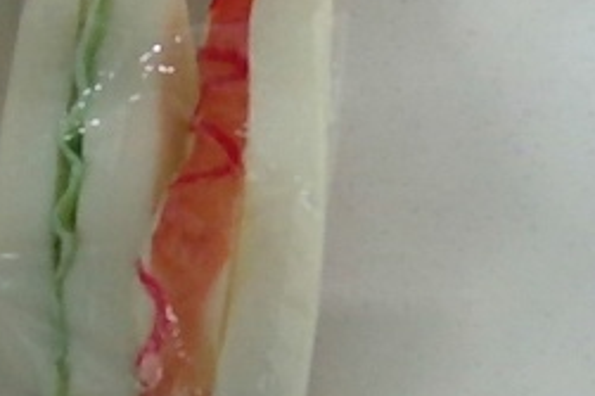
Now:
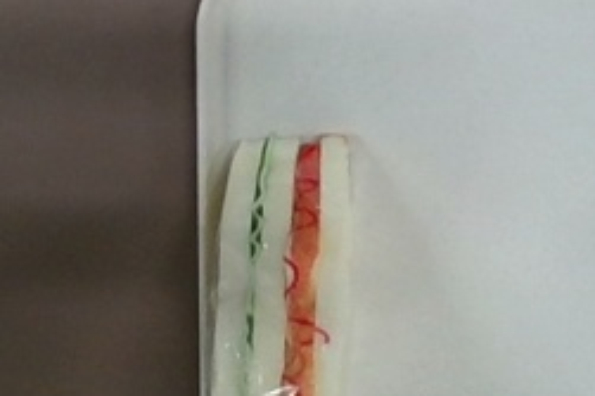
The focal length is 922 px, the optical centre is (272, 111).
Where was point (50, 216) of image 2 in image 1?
out of view
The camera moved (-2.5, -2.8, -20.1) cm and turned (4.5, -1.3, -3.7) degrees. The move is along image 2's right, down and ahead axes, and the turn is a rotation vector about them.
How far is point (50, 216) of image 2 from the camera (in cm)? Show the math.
Match in image 1: out of view, so can't triangulate
Depth ≈ 40.5 cm
